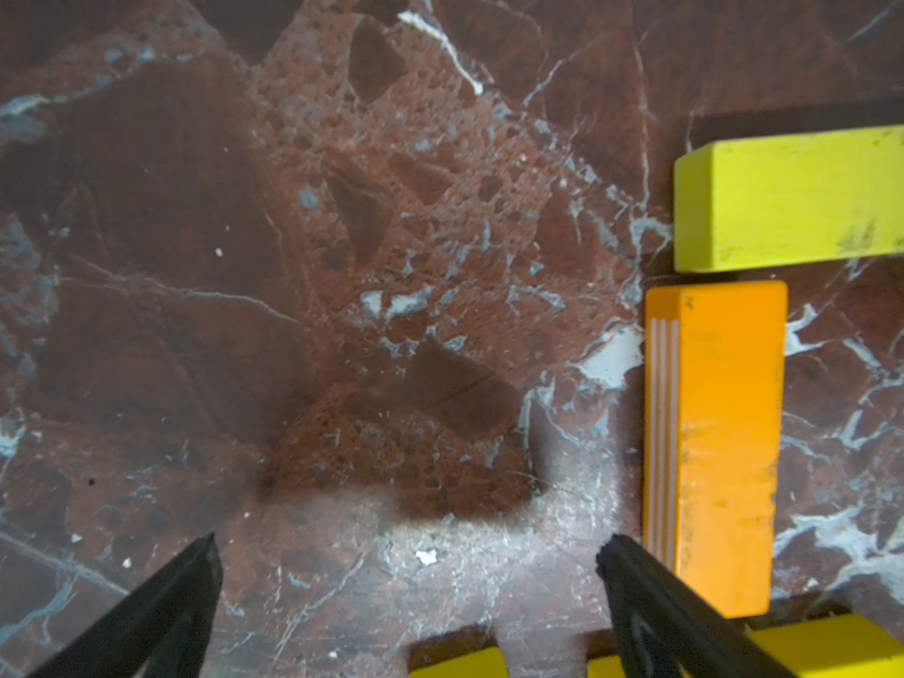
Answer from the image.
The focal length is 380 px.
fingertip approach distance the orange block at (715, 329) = 2.5 cm
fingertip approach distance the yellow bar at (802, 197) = 3.5 cm
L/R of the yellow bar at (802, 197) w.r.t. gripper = Right
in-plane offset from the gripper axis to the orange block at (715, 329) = Right: 7.6 cm, up: 4.7 cm
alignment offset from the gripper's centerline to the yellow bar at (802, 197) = Right: 9.5 cm, up: 7.5 cm
